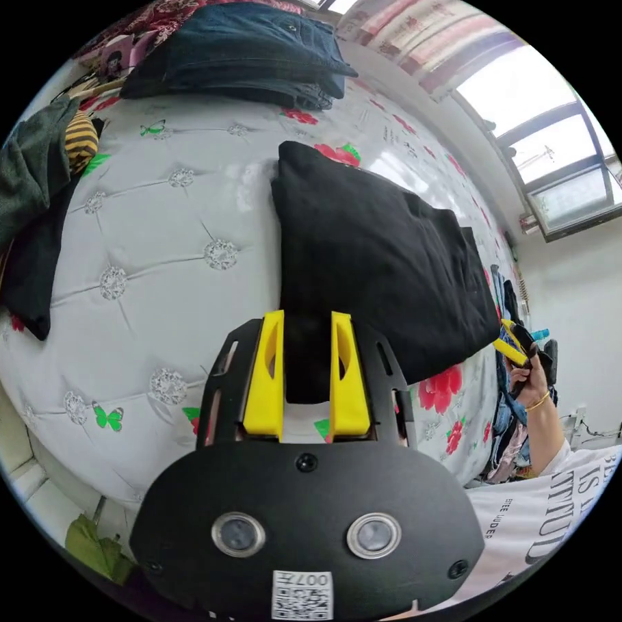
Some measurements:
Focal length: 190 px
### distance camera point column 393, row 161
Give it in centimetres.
The depth is 34.0 centimetres.

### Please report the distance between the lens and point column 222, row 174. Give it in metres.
That's 0.168 metres.

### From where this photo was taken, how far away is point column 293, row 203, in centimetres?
About 18.1 centimetres from the camera.

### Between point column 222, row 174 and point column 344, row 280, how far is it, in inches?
Somewhere around 7.1 inches.

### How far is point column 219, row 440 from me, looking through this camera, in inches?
Around 2.1 inches.

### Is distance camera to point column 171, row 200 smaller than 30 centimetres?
yes

